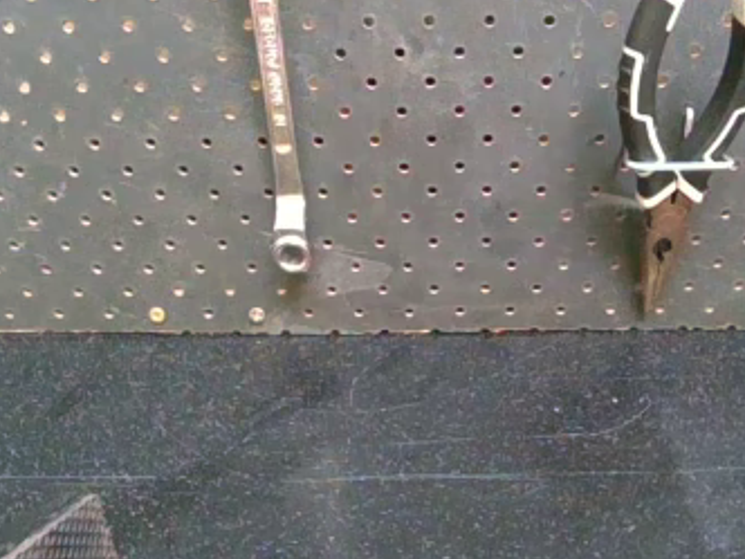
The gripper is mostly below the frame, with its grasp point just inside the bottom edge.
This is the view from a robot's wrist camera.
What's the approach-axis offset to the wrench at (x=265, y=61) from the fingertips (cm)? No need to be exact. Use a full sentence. The remaining forward travel before the fingers are even with the wrench at (x=265, y=61) is 24 cm.
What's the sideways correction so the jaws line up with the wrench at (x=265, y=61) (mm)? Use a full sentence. The left-right offset of the wrench at (x=265, y=61) with respect to the end effector is 92 mm left.
